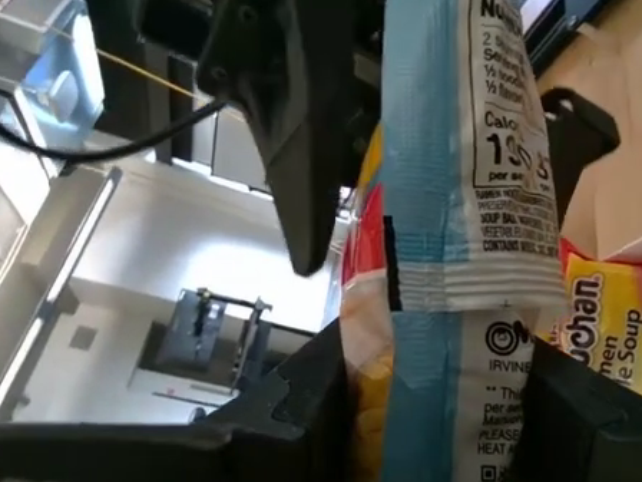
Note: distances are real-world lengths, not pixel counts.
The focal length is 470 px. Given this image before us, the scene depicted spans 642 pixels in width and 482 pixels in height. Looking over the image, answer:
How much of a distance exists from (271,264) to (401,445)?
4238 millimetres

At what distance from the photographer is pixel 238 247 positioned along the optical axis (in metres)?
4.282

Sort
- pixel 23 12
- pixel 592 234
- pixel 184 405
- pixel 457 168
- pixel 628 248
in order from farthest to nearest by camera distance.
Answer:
pixel 184 405 > pixel 23 12 > pixel 592 234 > pixel 628 248 > pixel 457 168

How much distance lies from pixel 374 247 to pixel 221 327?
3.424m

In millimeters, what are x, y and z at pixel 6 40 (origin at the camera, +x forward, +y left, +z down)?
(3044, 1894, -1212)

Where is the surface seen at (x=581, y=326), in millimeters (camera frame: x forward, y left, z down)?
(228, -136, 45)

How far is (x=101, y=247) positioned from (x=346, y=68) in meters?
4.380

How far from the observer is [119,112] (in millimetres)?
4107

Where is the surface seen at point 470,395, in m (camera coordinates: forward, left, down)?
(0.064, -0.022, 0.022)

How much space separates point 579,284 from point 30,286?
4306 millimetres

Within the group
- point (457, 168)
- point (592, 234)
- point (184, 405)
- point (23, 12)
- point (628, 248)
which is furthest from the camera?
point (184, 405)

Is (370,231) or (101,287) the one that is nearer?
(370,231)

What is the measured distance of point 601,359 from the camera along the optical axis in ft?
0.721

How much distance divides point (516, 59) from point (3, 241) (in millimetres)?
3949

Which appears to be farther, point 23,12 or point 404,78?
point 23,12

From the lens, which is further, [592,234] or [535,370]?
[592,234]

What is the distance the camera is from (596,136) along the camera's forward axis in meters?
0.163

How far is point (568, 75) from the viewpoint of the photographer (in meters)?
0.486

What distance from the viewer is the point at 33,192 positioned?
361.3cm

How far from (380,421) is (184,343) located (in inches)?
135.42

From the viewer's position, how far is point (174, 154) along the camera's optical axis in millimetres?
4346

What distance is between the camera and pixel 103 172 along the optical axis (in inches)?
162.76

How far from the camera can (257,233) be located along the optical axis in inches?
171.39
